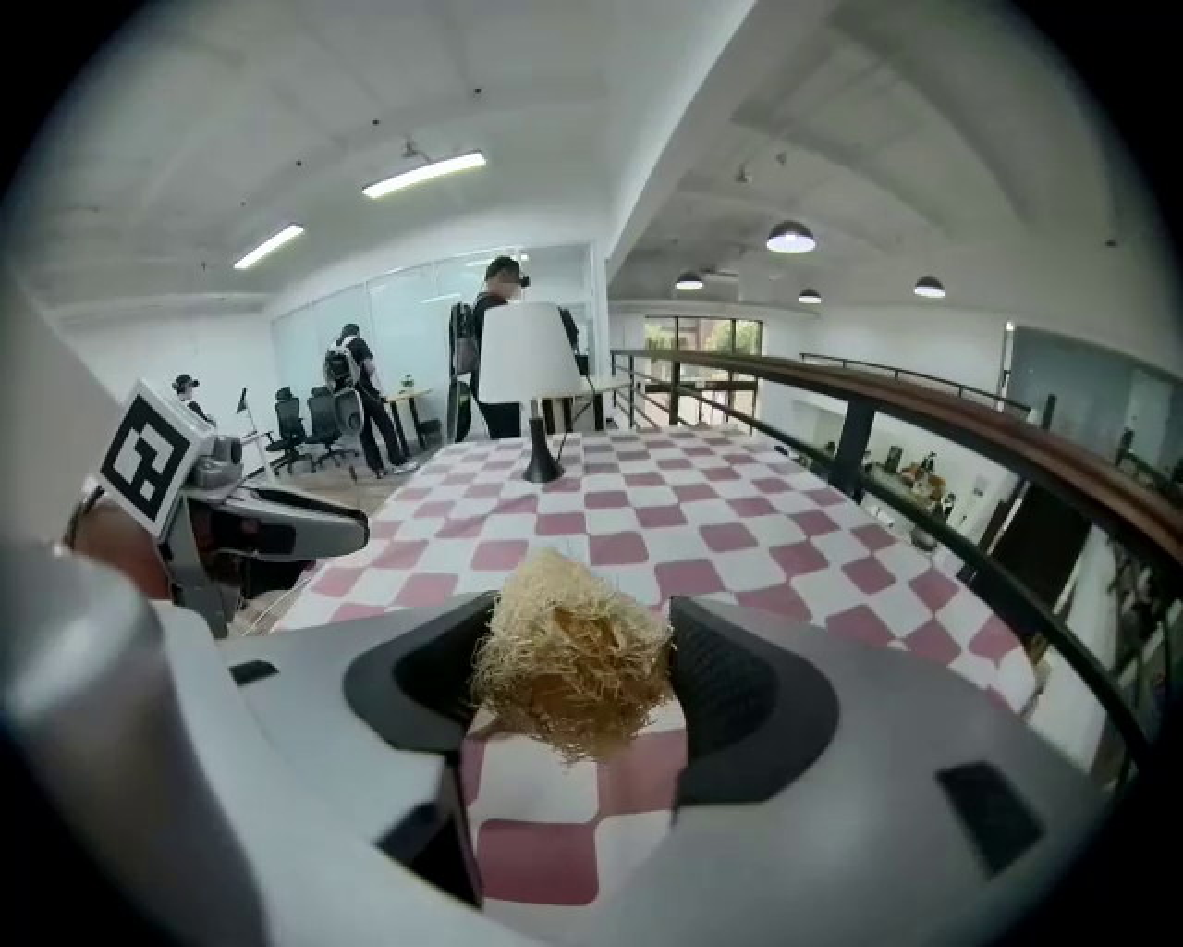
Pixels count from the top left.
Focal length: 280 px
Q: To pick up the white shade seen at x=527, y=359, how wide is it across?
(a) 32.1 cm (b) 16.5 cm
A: b
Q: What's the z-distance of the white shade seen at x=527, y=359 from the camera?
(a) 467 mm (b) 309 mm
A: a
